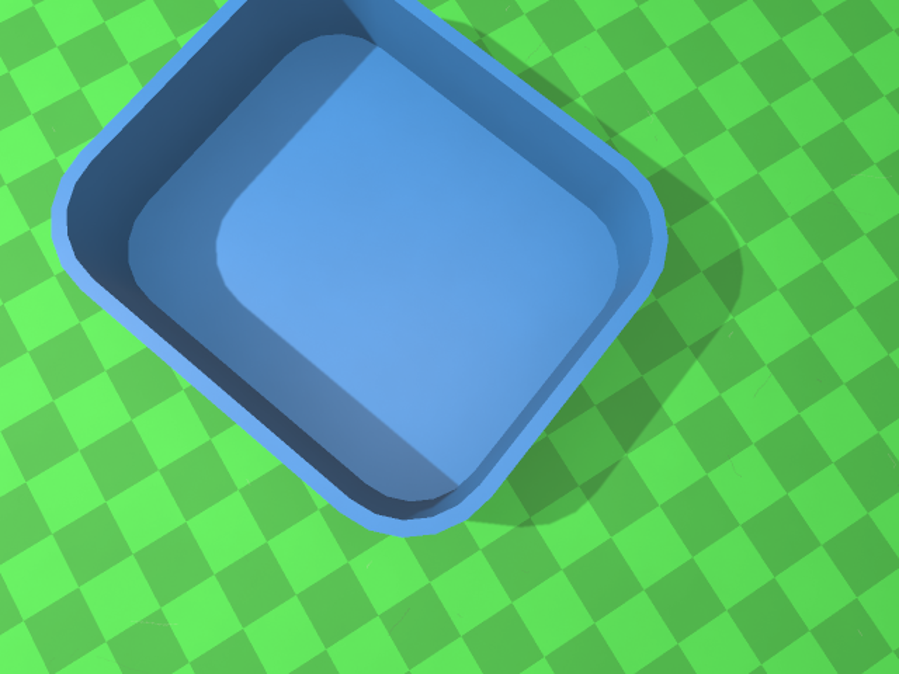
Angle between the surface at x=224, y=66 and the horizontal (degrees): 90
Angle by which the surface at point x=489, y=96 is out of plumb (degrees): 0
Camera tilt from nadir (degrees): 8
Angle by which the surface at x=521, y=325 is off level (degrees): 0
